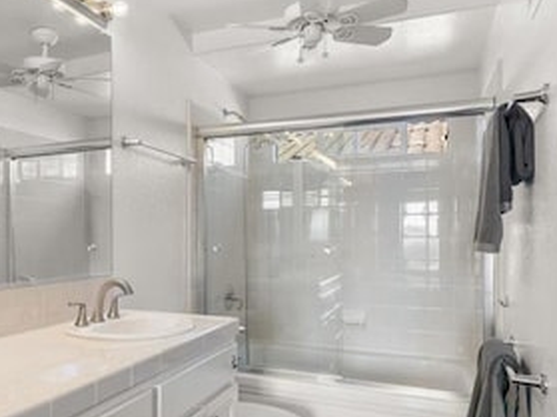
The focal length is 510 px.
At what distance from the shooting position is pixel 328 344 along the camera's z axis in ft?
11.2

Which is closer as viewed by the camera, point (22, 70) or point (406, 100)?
point (22, 70)

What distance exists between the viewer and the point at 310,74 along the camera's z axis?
3.74 m

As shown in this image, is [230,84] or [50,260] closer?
[50,260]

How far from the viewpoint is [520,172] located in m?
1.73

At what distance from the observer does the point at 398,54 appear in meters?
3.46

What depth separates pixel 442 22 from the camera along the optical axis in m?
2.98

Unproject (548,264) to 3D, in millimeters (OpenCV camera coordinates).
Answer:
(675, 157, 1566)

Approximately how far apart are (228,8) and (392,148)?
139 cm

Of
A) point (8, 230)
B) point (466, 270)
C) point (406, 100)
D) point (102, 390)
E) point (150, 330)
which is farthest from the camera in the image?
point (406, 100)

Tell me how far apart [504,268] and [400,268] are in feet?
3.70

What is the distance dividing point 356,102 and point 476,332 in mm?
1797

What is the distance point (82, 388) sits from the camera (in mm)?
1067

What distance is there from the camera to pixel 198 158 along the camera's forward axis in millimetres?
3052

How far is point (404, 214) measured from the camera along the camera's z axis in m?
3.53

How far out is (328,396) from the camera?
275cm

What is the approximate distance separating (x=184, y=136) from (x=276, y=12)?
2.68 feet

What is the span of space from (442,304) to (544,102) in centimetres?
210

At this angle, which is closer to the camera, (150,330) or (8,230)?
(8,230)

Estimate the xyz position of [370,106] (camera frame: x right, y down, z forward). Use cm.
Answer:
(60, -73, 406)

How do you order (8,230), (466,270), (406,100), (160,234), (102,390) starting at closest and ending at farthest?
(102,390) → (8,230) → (160,234) → (466,270) → (406,100)

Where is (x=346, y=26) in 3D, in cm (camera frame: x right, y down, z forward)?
(26, -81, 251)

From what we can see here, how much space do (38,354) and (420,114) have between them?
7.09 feet
